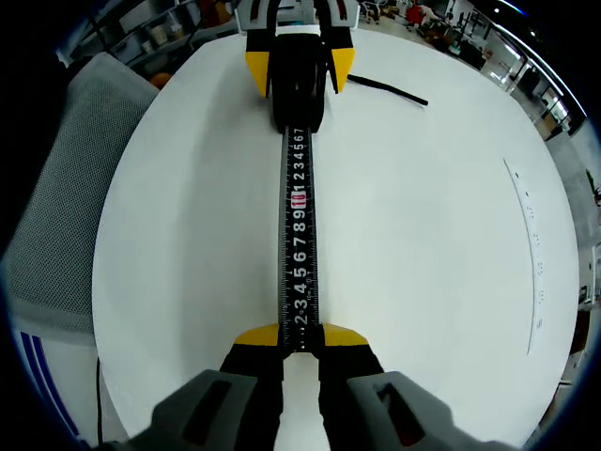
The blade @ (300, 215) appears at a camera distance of 13.1 cm.
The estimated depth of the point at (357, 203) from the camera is 14.8 cm.
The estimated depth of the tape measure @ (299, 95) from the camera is 13.3 cm.
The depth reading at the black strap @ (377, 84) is 18.8 cm.
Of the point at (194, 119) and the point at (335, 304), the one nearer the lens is the point at (335, 304).
